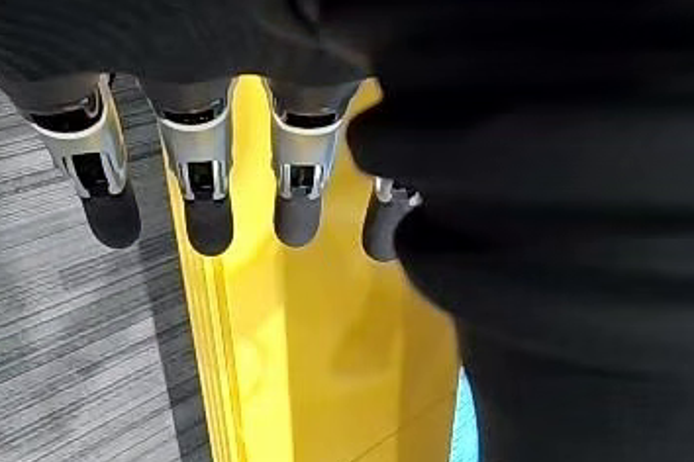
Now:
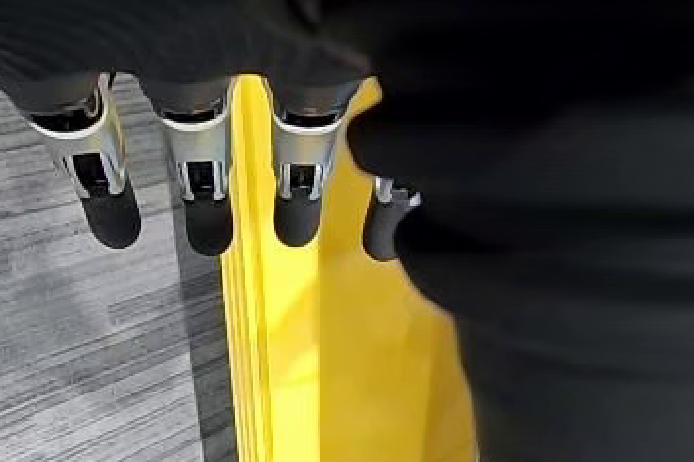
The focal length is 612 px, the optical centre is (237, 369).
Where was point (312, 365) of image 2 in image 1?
[278, 325]
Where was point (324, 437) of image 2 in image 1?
[296, 397]
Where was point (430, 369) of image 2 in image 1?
[403, 321]
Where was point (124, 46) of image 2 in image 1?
on the gripper
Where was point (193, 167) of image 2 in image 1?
on the gripper
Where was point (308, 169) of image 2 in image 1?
on the gripper
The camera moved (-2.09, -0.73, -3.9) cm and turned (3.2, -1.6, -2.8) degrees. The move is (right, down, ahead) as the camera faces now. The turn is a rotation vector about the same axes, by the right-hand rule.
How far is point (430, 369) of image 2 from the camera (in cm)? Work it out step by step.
Match in image 1: (403, 321)
Lens distortion: small
With the camera's turn undone = (403, 321) rotated by (-3.2, 1.6, 2.8) degrees = (422, 364)
Shift in x = 422 - 430 = -8 px, too small to triangulate
Depth ≈ 88.5 cm
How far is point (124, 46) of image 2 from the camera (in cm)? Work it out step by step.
Match in image 1: it moves with the camera, so can't triangulate
Depth ≈ 7.8 cm
